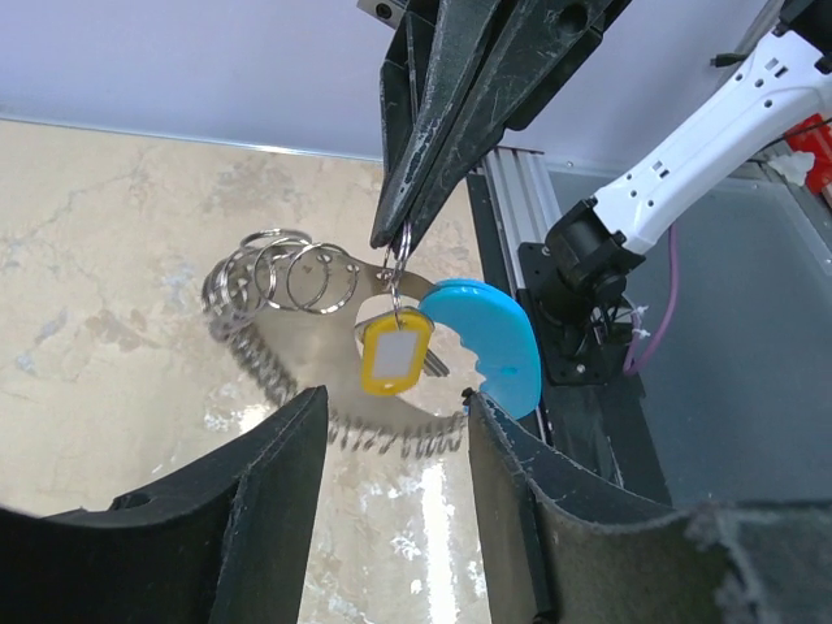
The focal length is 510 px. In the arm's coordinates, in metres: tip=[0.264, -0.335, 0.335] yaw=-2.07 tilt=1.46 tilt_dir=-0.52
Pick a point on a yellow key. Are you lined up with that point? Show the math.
Yellow key: pixel (394, 345)
Spot straight below the gripper: (342, 576)
Gap right in the image ≈ -0.001 m
Gap up in the image ≈ 0.021 m
Image right, in the arm's axes = (cos(yaw), sin(yaw)) = (cos(-2.07), sin(-2.07)) = (-0.479, -0.878)
Image up, in the arm's axes = (-sin(yaw), cos(yaw)) = (0.878, -0.479)
Move = gap right * image right + gap up * image up = -0.001 * (-0.479, -0.878) + 0.021 * (0.878, -0.479) = (0.019, -0.009) m
Target = tip + move = (0.264, -0.335) + (0.019, -0.009) = (0.283, -0.344) m
Length of the move = sqrt(0.019^2 + (-0.009)^2) = 0.021 m
Lined up (within 0.02 m)? 0.021 >= 0.02, so no
